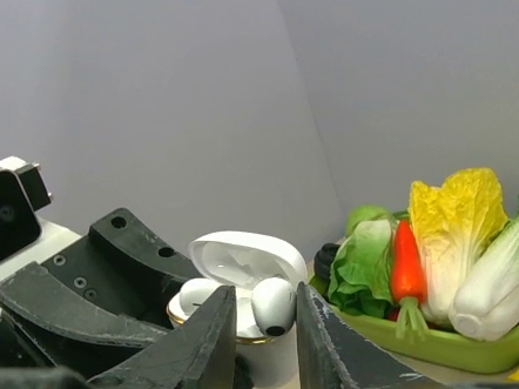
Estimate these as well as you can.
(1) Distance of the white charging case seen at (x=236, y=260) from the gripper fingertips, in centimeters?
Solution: 2.5 cm
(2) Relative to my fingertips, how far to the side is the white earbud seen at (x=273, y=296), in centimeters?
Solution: Right 0.3 cm
